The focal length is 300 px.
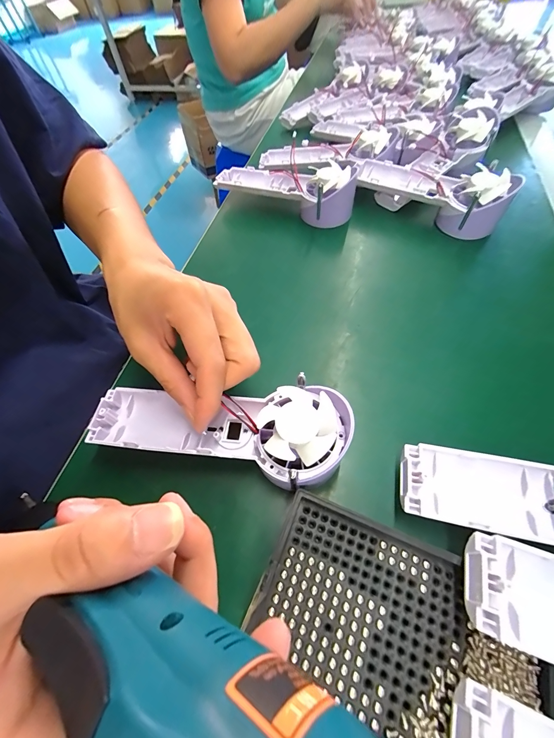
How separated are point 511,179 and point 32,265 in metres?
0.461

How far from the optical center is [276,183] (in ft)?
1.220

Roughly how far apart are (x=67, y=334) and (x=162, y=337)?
18.4 cm

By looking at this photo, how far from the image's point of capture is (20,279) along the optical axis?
25.9cm

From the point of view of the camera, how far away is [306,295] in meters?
0.392

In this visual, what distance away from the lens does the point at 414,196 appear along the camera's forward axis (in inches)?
13.02

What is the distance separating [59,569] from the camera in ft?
0.289

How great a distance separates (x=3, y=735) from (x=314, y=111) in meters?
0.656

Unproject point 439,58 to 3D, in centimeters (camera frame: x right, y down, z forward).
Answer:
(28.8, -55.3, 52.6)

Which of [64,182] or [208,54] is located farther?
[208,54]

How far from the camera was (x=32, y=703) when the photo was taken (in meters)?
0.082

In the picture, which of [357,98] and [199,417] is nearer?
[199,417]

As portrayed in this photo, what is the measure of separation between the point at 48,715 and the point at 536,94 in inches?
32.53

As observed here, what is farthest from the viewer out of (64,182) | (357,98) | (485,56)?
(485,56)

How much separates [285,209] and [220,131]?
2.839 feet

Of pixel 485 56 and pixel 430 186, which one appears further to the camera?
pixel 485 56

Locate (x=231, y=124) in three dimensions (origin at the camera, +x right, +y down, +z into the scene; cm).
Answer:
(-14.3, -77.0, 93.2)

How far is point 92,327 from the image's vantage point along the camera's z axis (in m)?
0.326

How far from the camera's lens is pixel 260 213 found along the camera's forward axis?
38.2 centimetres

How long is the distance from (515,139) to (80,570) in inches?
27.32

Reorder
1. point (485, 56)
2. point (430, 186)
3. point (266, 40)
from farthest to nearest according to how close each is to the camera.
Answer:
point (266, 40) > point (485, 56) > point (430, 186)

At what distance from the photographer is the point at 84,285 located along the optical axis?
0.355 metres

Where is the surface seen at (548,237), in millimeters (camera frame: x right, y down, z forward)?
(295, -144, 323)
